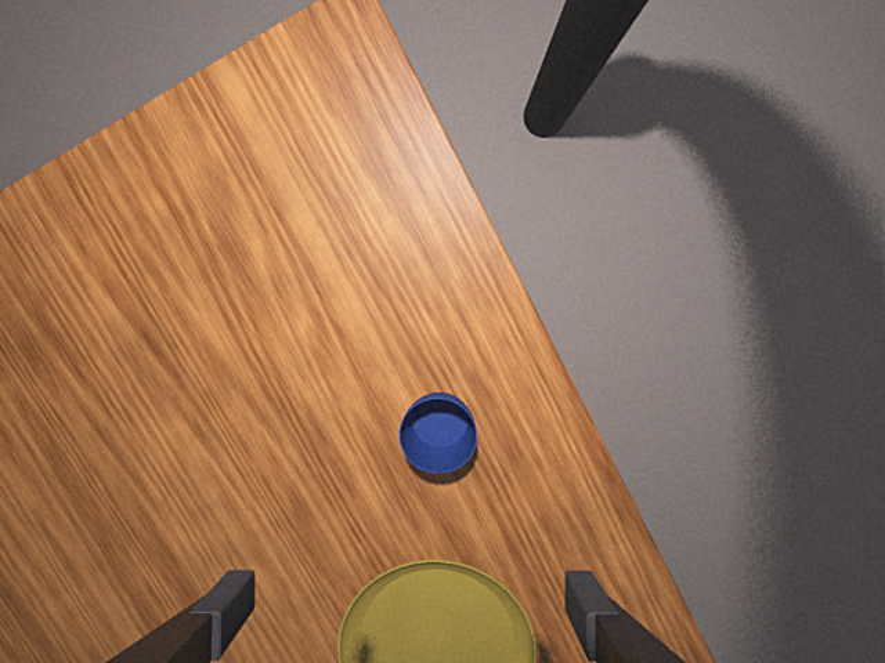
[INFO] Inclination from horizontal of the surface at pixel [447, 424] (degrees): 0°
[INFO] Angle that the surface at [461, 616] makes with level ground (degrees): 0°
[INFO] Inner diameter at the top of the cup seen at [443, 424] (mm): 66 mm
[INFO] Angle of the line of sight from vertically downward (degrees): 7°
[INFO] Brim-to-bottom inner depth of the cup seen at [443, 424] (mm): 45 mm
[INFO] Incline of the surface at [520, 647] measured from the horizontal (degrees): 31°
